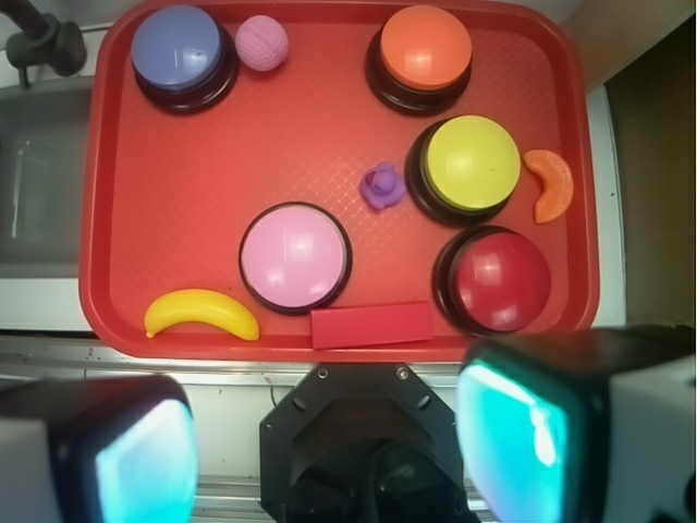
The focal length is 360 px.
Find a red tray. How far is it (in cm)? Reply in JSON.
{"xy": [163, 217], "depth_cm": 28.3}
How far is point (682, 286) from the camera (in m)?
0.25
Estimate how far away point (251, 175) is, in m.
0.28
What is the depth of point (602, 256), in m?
0.29
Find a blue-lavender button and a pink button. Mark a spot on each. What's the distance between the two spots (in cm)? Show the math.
Blue-lavender button: pixel (176, 45), depth ~ 25.9 cm
Pink button: pixel (294, 256), depth ~ 24.9 cm
Gap in the image plane ~ 18.4 cm
Depth gap = 25.9 - 24.9 = 1.0 cm
Distance = sqrt(gap in the image plane**2 + depth gap**2) = sqrt(18.4**2 + 1.0**2) = 18.4 cm
